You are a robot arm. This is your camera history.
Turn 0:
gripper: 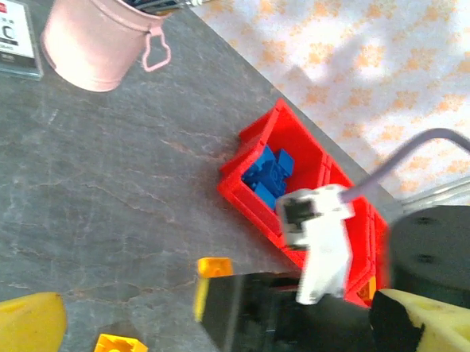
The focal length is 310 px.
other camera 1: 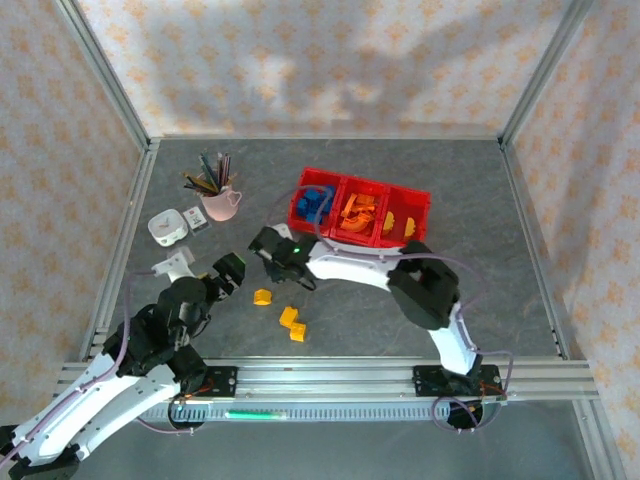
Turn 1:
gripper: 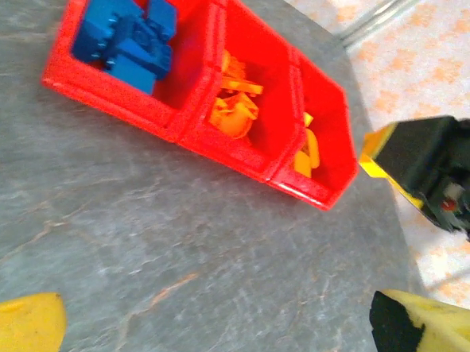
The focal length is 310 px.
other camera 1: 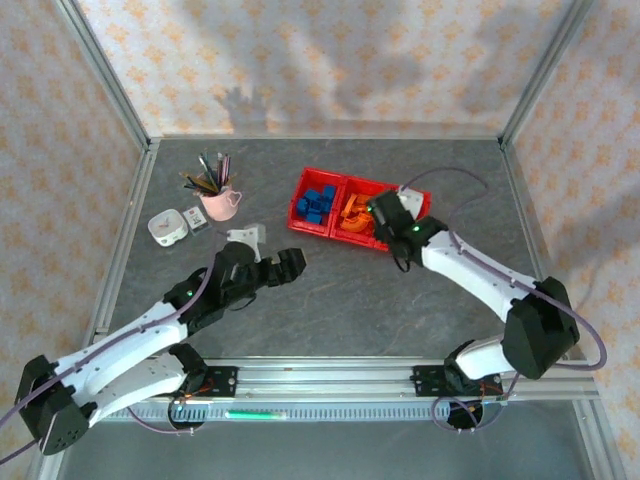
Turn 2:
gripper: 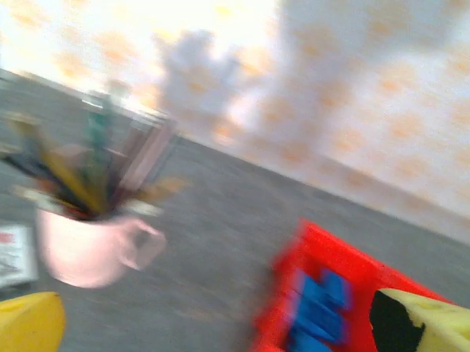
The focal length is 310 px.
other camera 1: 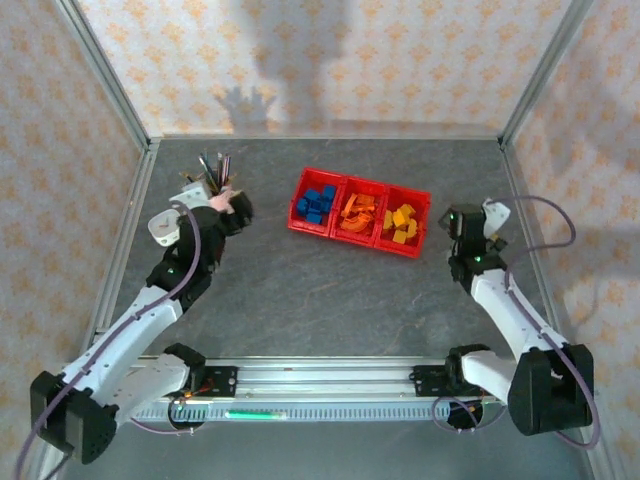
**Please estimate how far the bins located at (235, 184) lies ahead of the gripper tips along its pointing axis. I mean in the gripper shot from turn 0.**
26.9 centimeters.

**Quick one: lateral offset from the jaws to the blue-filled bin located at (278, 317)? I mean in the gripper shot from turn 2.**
Right by 6.2 centimeters.

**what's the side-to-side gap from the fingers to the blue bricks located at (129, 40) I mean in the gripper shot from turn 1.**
Left by 7.6 centimeters.

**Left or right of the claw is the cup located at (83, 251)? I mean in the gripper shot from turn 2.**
Left.

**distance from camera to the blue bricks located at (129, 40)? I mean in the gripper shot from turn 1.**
27.0 centimeters.

